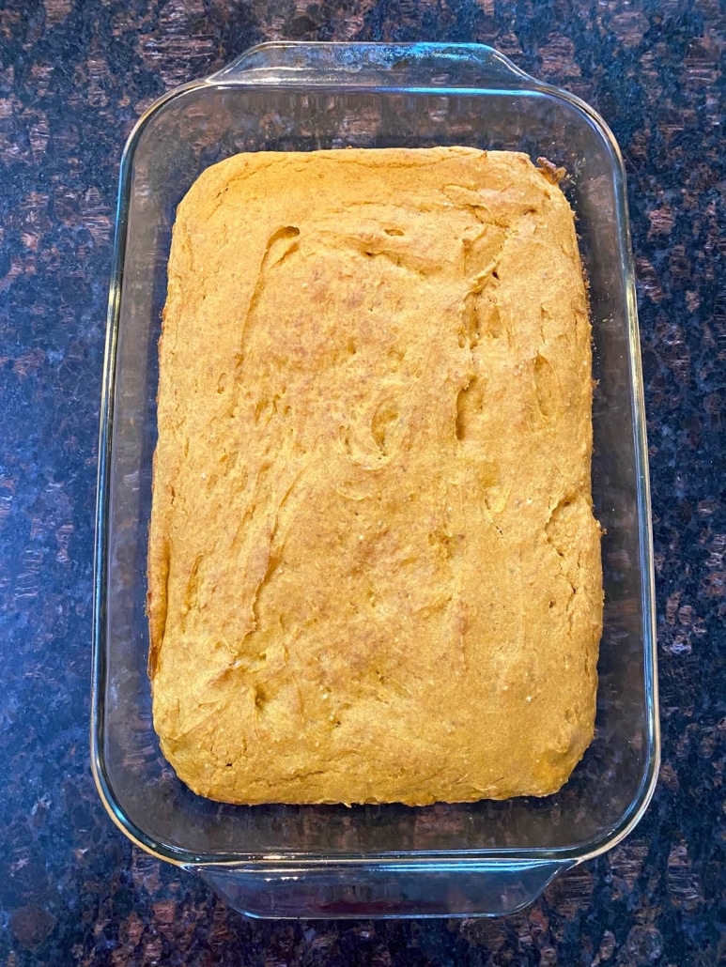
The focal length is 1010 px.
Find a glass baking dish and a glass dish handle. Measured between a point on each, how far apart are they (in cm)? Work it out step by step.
Glass baking dish: pixel (626, 667), depth: about 42.9 cm
Glass dish handle: pixel (381, 889), depth: about 42.6 cm
Gap in the image plane: about 13.9 cm
Depth gap = 42.9 - 42.6 = 0.3 cm
Total distance = sqrt(gap in the image plane^2 + depth gap^2) = sqrt(13.9^2 + 0.3^2) = 13.9 cm
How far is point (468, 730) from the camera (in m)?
0.405
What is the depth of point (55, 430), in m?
0.468
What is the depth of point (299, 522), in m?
0.409
